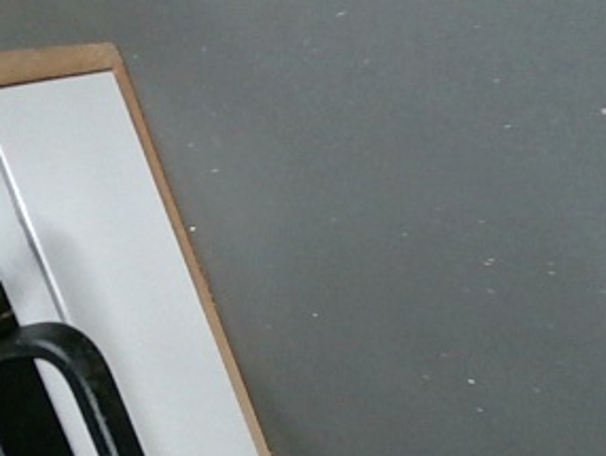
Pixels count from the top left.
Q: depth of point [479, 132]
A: It's roughly 349 mm from the lens.
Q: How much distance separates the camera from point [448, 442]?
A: 386 mm from the camera.
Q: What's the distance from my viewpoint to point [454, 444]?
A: 386 mm from the camera.
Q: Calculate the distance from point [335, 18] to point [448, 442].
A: ~200 mm
